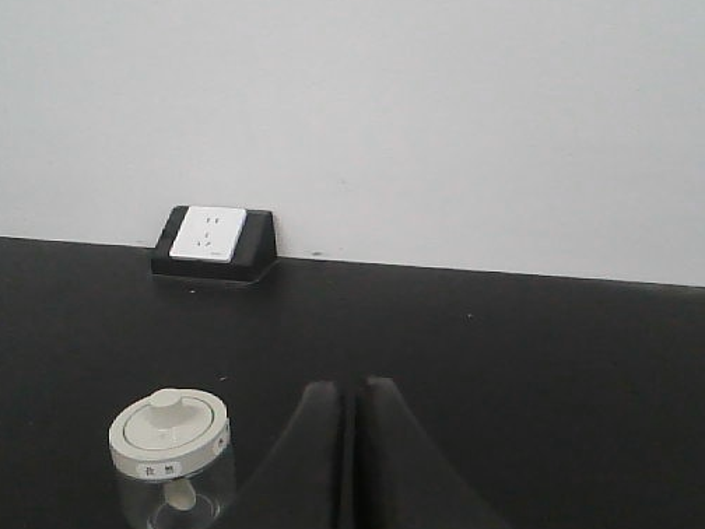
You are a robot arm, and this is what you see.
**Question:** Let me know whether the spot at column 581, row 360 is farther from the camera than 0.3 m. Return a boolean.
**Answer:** True

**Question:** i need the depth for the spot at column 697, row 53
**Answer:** 0.729 m.

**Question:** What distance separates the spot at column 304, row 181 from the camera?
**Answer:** 0.904 m.

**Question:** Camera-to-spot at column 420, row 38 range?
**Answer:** 0.792 m.

